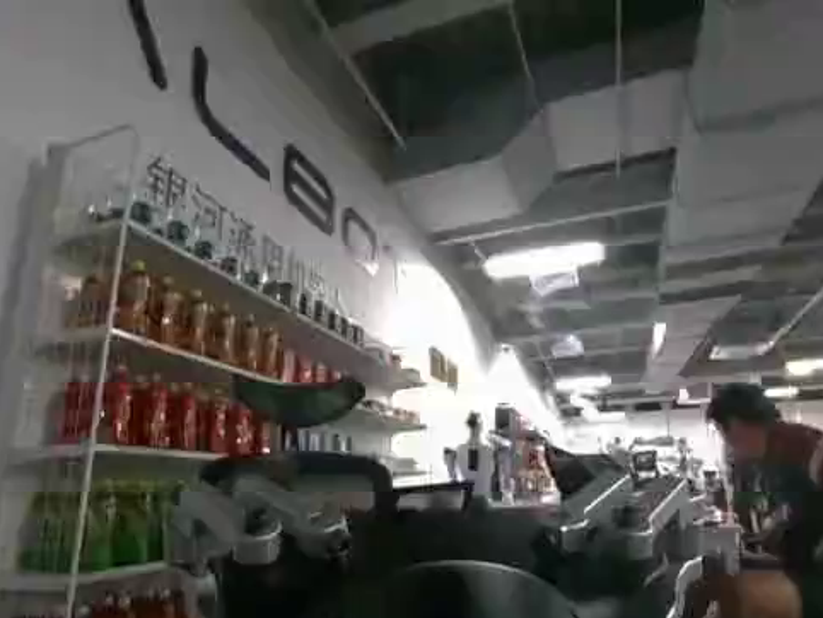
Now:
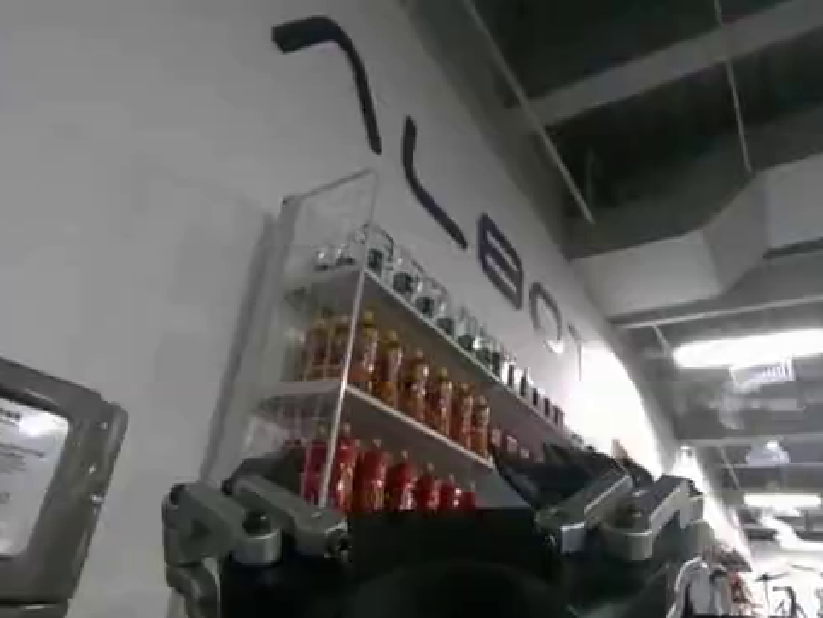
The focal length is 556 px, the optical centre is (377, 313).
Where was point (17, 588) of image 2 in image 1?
out of view
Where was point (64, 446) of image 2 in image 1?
out of view
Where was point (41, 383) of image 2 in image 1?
out of view
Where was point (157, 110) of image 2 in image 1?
out of view
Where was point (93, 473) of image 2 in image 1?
out of view
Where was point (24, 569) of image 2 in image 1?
out of view
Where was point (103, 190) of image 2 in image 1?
out of view
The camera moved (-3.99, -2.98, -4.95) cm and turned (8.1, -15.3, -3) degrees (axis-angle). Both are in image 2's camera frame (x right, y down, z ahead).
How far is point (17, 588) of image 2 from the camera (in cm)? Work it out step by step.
In image 1: out of view, so can't triangulate
Estimated depth ≈ 26.7 cm
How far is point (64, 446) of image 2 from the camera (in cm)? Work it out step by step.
In image 1: out of view, so can't triangulate
Estimated depth ≈ 29.6 cm
